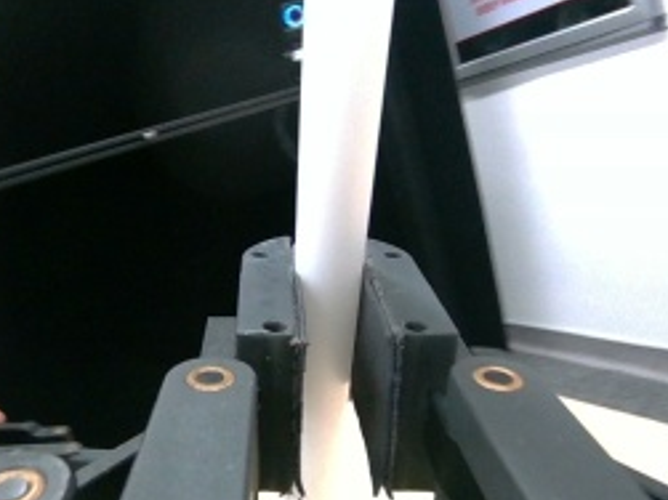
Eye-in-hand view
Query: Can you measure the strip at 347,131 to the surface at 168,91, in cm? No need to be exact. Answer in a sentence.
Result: The distance from the strip at 347,131 to the surface at 168,91 is 138 cm.
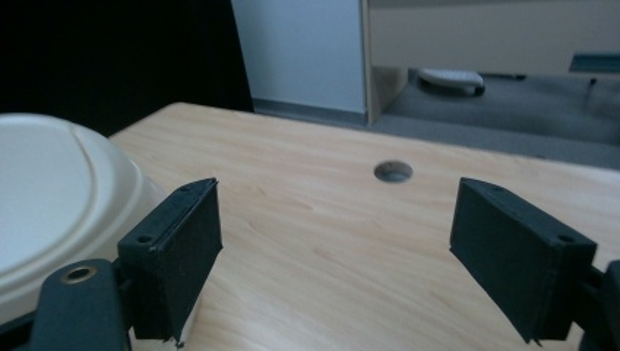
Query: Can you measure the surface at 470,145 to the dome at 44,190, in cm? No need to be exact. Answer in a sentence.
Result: The distance from the surface at 470,145 to the dome at 44,190 is 150 cm.
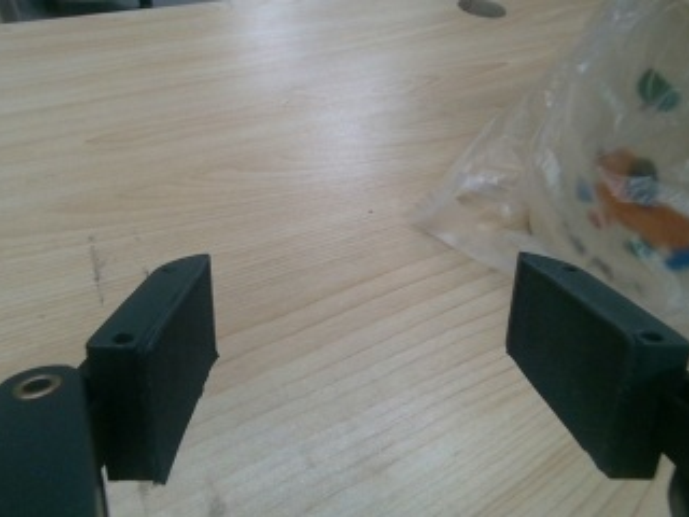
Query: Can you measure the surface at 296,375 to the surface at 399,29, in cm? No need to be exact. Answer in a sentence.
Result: The distance from the surface at 296,375 to the surface at 399,29 is 35 cm.
